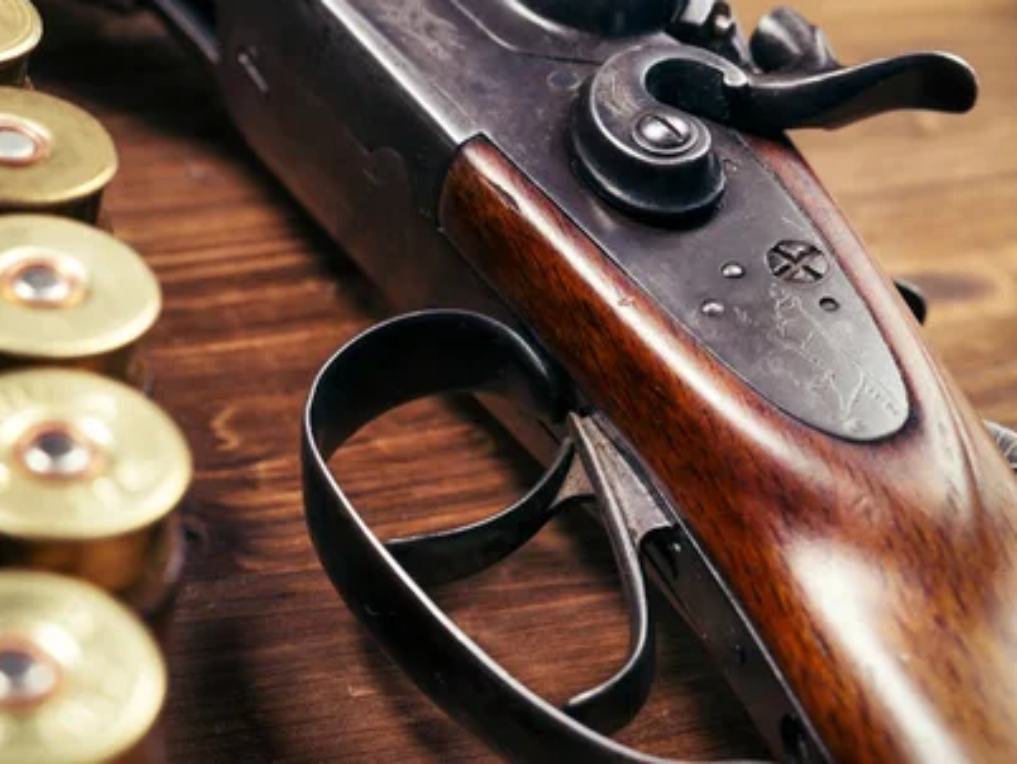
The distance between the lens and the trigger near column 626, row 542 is 267mm.
